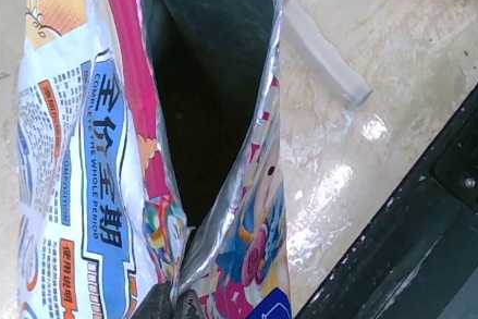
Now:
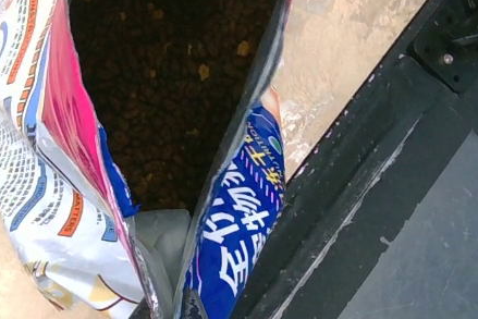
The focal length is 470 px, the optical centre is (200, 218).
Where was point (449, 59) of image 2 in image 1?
[471, 183]
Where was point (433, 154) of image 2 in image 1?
[450, 273]
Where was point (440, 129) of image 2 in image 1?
[459, 248]
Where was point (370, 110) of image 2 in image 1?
[387, 234]
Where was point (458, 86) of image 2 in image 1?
out of view
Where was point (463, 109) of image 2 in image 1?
out of view
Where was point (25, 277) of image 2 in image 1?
out of view
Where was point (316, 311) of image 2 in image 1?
out of view
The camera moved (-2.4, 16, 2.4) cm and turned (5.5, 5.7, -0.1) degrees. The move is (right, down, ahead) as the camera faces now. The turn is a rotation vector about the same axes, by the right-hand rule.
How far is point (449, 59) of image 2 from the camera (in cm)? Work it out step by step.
In image 1: (471, 183)
Lens distortion: small
With the camera's turn undone = (471, 183) rotated by (-5.5, -5.7, 0.1) degrees = (411, 229)
Shift in y = 229 - 59 = 170 px
Pixels from centre = 229 - 218 = 11 px
Depth = (focal length * move down - pixels from centre * move ahead) / shift = (470 * 16 - 11 * 2.4) / 170 = (7520 - 26.4) / 170 = 7493.6 / 170 = 44.1 cm
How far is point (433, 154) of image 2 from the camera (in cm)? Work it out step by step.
In image 1: (450, 273)
Lens distortion: small
With the camera's turn undone = (450, 273) rotated by (-5.5, -5.7, 0.1) degrees = (396, 316)
Shift in y = 316 - 154 = 162 px
Pixels from centre = 316 - 218 = 98 px
Depth = (focal length * move down - pixels from centre * move ahead) / shift = (470 * 16 - 98 * 2.4) / 162 = (7520 - 235.2) / 162 = 7284.8 / 162 = 45.0 cm
